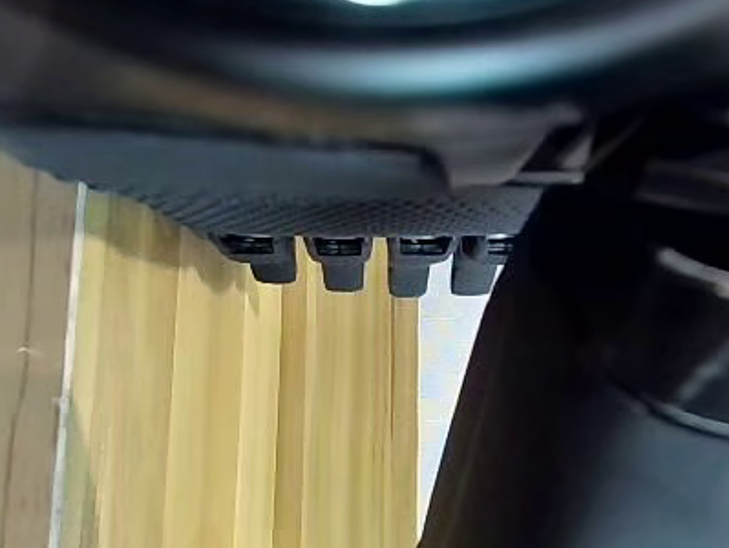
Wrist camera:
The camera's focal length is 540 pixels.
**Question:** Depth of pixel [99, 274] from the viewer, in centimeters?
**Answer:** Approx. 7.9 centimeters

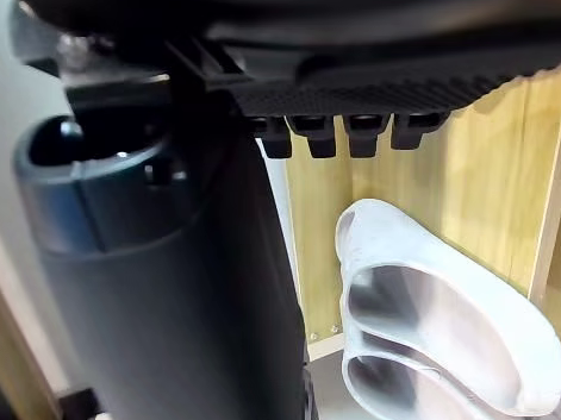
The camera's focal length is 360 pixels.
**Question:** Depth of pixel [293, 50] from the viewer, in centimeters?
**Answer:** Approx. 5.1 centimeters

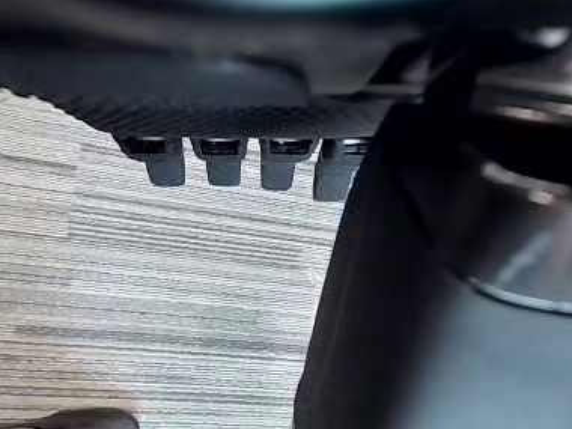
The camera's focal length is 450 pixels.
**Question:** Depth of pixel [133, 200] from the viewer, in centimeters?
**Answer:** Approx. 56.4 centimeters

